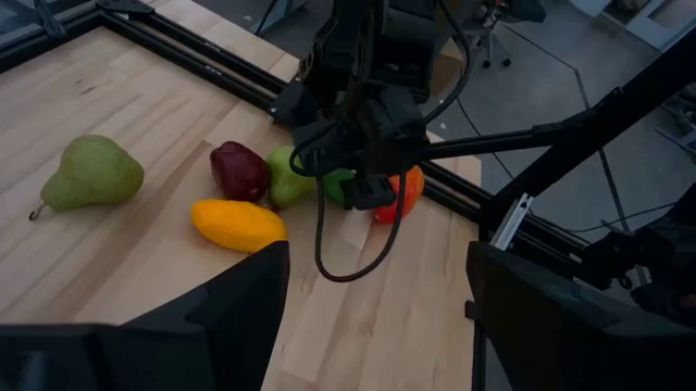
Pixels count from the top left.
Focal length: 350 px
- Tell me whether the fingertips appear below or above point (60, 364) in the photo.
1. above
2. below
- 1.
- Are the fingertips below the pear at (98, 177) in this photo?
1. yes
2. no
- 1.
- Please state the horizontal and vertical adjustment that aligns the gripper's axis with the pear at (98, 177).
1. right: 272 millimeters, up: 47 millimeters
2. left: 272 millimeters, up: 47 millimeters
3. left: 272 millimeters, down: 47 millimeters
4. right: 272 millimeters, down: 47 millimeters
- 3.
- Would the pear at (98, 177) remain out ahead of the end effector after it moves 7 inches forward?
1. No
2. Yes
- 2.
